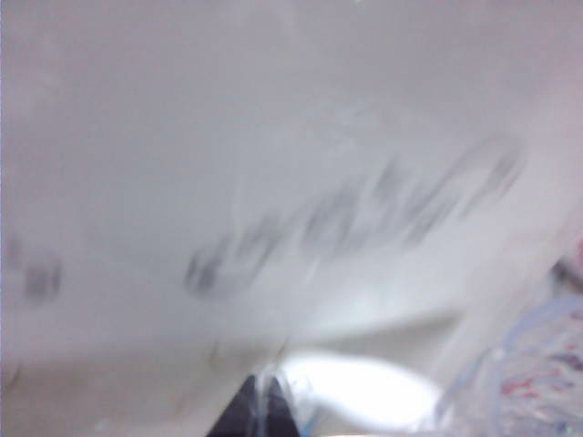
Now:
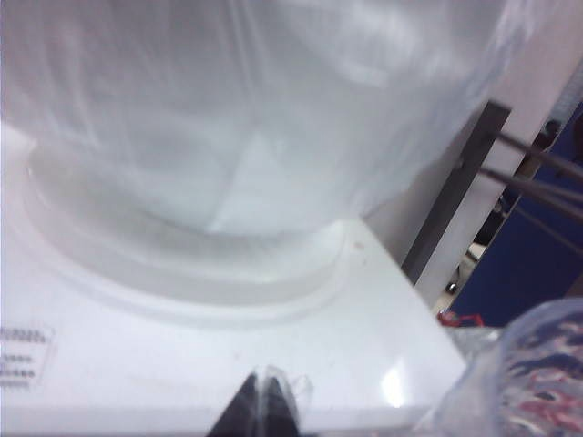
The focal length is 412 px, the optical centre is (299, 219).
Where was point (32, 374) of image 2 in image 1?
out of view
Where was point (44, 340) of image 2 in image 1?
out of view
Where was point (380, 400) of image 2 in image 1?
out of view
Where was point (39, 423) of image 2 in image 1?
out of view
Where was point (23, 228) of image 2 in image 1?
out of view
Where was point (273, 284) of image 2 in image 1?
out of view
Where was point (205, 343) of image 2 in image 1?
out of view
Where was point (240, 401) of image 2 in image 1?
on the gripper
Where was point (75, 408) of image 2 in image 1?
out of view
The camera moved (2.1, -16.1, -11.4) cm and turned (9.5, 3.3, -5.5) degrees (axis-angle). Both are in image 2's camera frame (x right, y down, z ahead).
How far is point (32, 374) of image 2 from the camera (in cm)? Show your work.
Same point in image 1: out of view, so can't triangulate
Depth by eye: about 14.8 cm
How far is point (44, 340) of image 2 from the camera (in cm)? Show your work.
Same point in image 1: out of view, so can't triangulate
Depth by eye: about 16.1 cm
